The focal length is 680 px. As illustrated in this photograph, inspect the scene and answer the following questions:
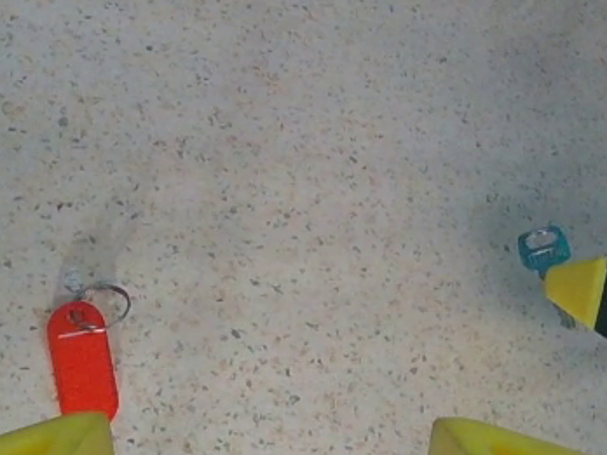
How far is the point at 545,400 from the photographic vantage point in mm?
380

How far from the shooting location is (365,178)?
0.369 metres

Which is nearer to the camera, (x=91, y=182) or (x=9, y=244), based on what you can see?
(x=9, y=244)

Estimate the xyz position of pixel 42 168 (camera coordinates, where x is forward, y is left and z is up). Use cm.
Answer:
(27.5, 10.8, 2.5)

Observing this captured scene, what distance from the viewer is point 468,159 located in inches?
16.48

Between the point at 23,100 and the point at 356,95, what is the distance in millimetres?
185

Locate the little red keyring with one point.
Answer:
(82, 358)

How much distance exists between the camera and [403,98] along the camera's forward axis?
40.8cm

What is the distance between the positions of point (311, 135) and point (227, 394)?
0.145 m

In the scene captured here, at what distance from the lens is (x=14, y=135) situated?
273 millimetres

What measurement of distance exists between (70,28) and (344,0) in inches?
6.98

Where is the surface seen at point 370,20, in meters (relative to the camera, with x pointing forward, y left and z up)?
(0.418, -0.041, 0.128)

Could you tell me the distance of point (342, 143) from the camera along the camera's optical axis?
369mm

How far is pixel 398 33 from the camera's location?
0.427 metres

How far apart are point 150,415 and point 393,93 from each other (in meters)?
0.237

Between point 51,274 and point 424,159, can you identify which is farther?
point 424,159

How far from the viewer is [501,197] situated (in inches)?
16.63

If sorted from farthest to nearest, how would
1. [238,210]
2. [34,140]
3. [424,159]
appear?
1. [424,159]
2. [238,210]
3. [34,140]
